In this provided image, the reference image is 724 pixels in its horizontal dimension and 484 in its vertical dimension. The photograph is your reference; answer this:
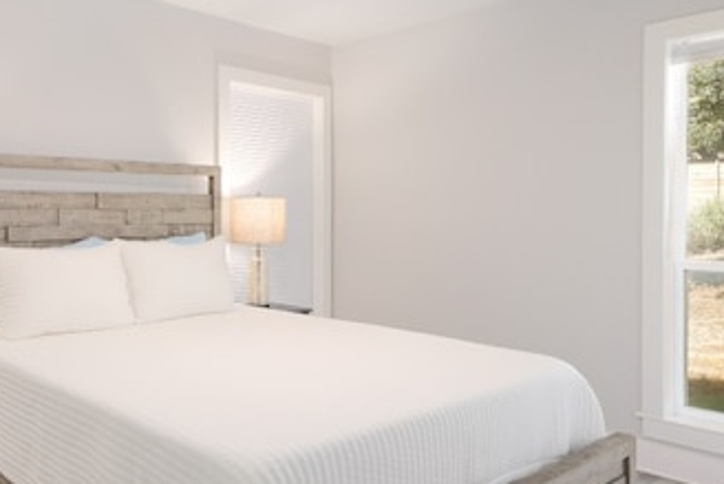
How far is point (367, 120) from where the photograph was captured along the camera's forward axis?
4732 millimetres

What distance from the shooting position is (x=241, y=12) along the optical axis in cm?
399

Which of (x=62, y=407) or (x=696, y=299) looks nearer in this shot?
(x=62, y=407)

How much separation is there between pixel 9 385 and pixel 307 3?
111 inches

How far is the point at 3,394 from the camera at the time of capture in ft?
6.80

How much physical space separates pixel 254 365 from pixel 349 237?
2732 mm

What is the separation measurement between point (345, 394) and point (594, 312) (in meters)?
2.30

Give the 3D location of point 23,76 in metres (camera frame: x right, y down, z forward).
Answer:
(-1.75, -0.86, 3.05)

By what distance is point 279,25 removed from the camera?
4.31 m

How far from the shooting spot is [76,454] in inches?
67.5

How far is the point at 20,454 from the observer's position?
1951 millimetres

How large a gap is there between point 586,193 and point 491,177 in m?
0.56

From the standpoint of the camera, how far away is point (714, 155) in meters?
3.59

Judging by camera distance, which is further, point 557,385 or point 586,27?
point 586,27

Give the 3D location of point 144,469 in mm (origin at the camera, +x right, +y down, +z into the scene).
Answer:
(-537, 562, 1510)

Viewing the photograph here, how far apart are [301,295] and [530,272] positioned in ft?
5.33

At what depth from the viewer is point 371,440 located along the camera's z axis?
1625 millimetres

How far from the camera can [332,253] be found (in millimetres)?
4964

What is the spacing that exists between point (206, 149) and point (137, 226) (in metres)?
0.75

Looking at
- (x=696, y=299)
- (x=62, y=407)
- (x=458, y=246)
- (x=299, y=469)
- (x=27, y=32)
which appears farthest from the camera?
(x=458, y=246)

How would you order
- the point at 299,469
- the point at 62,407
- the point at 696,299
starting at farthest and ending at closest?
the point at 696,299 > the point at 62,407 > the point at 299,469

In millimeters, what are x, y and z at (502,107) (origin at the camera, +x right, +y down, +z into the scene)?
(798, -809, 4107)

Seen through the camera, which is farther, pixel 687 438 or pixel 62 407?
pixel 687 438
